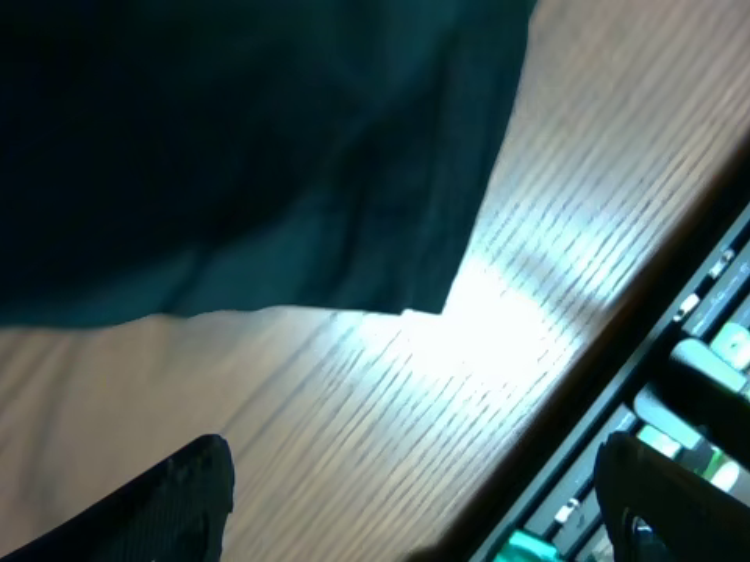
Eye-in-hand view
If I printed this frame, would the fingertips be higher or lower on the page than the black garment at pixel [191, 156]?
In the frame, the fingertips appear lower than the black garment at pixel [191, 156].
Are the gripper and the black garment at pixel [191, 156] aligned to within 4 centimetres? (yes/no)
no
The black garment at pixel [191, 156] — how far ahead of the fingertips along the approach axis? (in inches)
Close to 4.6 inches.
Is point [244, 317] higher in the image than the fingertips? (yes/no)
Yes.
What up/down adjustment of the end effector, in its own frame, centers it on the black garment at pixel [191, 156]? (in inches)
Go 1.2 inches up.
